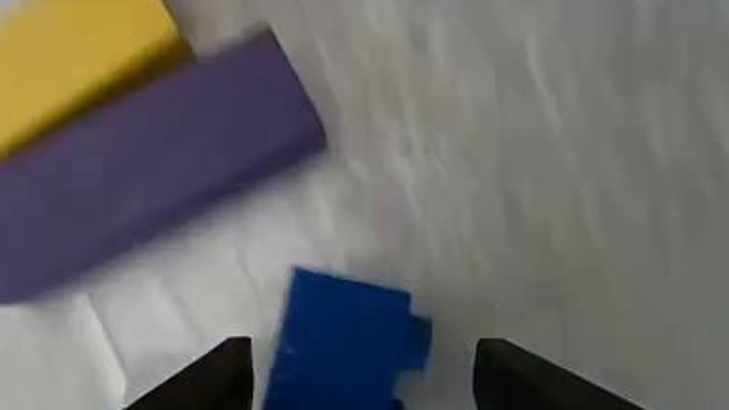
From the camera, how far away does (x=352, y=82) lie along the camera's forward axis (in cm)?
13.4

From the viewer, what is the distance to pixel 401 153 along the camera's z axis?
13.2cm

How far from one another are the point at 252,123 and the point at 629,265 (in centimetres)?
8.1

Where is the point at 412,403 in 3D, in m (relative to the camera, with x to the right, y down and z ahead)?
(0.010, 0.040, 0.123)

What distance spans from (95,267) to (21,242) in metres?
0.015

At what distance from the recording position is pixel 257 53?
120 mm

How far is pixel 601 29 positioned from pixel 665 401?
0.253 feet

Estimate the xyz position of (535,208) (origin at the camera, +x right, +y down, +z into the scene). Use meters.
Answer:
(0.034, 0.001, 0.131)

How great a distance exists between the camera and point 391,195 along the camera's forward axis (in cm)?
13.0

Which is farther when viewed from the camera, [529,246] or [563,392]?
[529,246]

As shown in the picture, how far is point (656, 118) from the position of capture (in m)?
0.135

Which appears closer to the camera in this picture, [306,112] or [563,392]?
[563,392]

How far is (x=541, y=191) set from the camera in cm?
13.2

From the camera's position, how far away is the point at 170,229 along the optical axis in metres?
0.126

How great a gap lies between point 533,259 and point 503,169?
0.020m

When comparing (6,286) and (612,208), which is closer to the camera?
(6,286)

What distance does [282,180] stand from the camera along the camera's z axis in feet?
0.427
